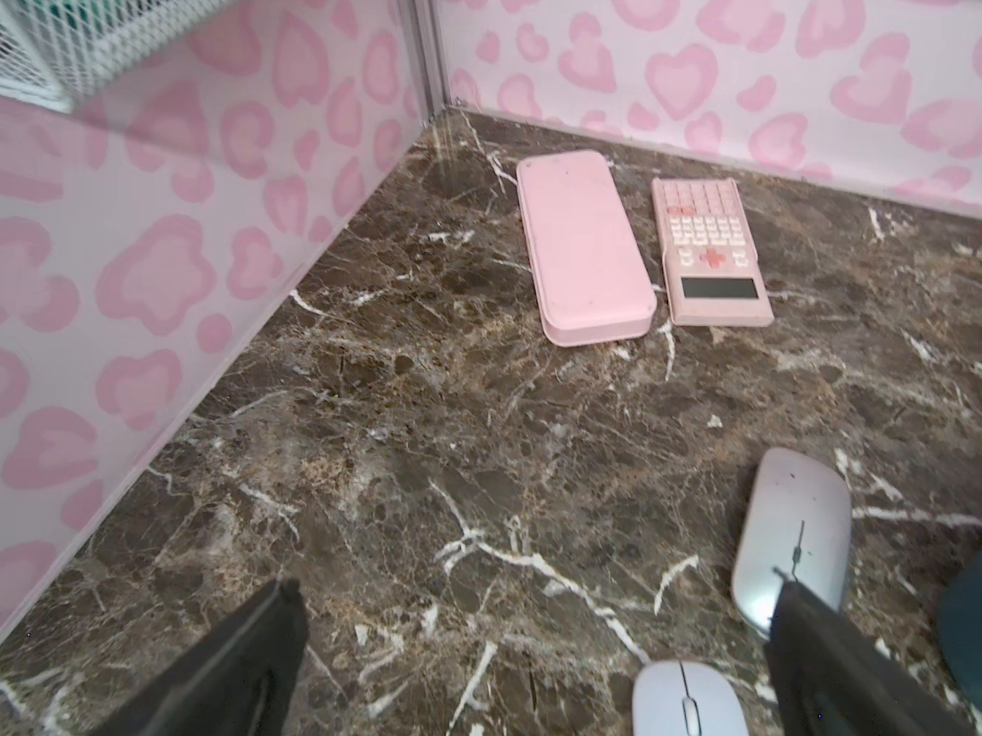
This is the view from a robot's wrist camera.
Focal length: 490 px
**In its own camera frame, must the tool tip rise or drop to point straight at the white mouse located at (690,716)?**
Down.

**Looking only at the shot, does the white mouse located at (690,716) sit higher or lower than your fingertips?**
Lower.

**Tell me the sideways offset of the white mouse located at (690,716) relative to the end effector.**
Right: 0.079m.

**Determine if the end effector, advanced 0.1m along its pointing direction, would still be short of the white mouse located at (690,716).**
No.

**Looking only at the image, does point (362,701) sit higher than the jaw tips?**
No.

